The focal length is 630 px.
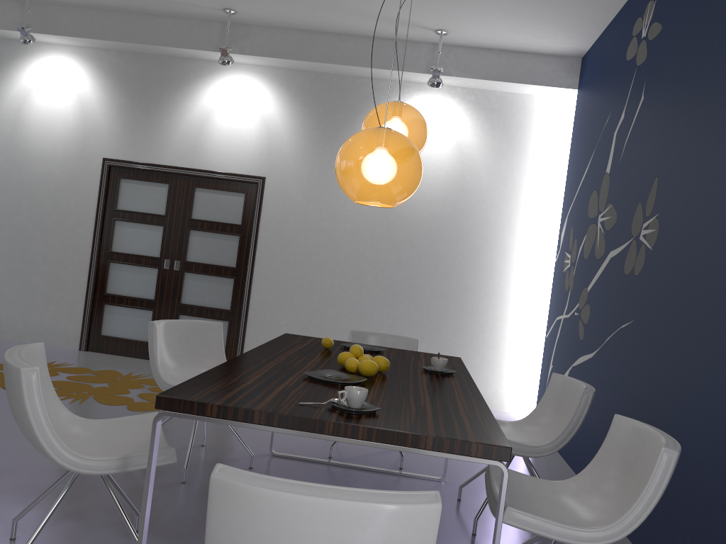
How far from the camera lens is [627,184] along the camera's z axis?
4.17 meters

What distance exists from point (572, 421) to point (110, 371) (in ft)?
14.2

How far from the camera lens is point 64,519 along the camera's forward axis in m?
2.76

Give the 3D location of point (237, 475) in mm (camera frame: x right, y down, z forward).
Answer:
(-266, 431, 1329)

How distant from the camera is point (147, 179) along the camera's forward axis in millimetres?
6630

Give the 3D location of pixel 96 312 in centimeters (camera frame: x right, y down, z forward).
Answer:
(-283, 43, 668)

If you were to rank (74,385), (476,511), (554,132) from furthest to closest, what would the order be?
1. (554,132)
2. (74,385)
3. (476,511)

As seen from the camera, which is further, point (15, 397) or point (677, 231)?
point (677, 231)

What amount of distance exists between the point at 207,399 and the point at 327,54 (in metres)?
4.86

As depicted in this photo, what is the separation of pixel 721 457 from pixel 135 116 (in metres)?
6.10

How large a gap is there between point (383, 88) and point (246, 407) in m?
5.03

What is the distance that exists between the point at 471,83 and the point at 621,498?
4743 mm

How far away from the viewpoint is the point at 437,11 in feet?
17.5

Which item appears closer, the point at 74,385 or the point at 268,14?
the point at 74,385

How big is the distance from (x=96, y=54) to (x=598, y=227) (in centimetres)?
537

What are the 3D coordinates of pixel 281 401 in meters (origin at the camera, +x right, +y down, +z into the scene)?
(-0.27, 0.44, 2.12)

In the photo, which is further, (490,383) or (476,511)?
(490,383)

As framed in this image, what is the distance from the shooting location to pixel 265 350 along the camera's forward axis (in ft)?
10.5

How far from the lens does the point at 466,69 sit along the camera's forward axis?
19.9 ft

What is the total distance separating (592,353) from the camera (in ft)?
14.6

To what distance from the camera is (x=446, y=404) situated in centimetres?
243

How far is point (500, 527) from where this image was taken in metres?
1.91

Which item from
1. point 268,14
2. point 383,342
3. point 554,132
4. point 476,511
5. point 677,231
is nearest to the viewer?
point 677,231
